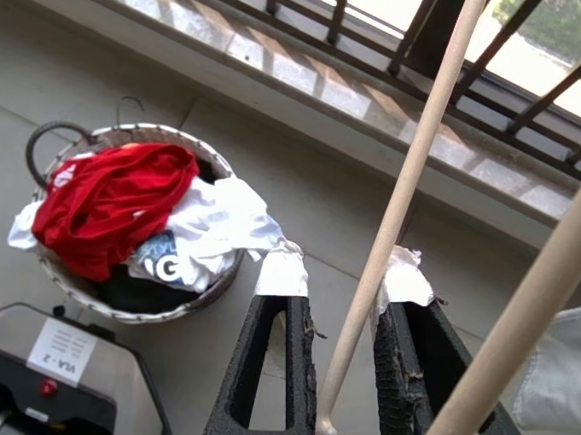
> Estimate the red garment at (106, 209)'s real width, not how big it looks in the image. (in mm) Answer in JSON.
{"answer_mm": 170}
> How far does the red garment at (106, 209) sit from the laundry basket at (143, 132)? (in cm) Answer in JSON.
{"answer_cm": 19}
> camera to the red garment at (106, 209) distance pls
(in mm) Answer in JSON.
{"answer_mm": 902}
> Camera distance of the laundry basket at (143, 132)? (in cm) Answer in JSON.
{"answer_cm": 101}
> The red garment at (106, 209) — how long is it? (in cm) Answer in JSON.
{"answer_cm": 26}
